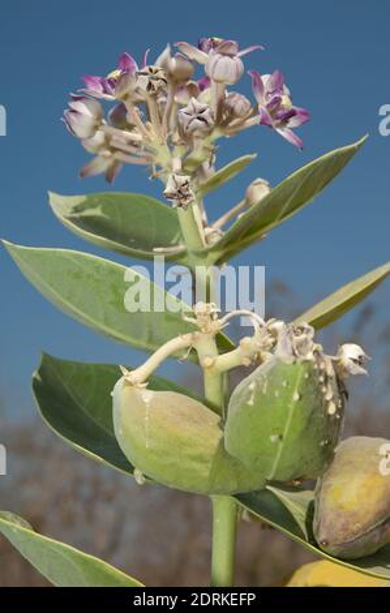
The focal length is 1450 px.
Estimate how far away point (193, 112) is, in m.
0.844
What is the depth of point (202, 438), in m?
0.787
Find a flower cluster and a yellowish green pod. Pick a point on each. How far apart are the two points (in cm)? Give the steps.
Flower cluster: at (176, 111), depth ≈ 86.6 cm
Yellowish green pod: at (178, 442), depth ≈ 77.8 cm
Offset across the image ≈ 19.0 cm
Depth offset = 86.6 - 77.8 = 8.8 cm
Total distance = √(offset across the image² + depth offset²) = √(19.0² + 8.8²) = 20.9 cm
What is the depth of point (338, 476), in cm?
79.5
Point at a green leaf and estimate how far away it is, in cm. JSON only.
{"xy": [86, 406], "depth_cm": 92.4}
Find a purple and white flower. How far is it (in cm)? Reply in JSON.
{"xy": [213, 48], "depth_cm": 87.7}
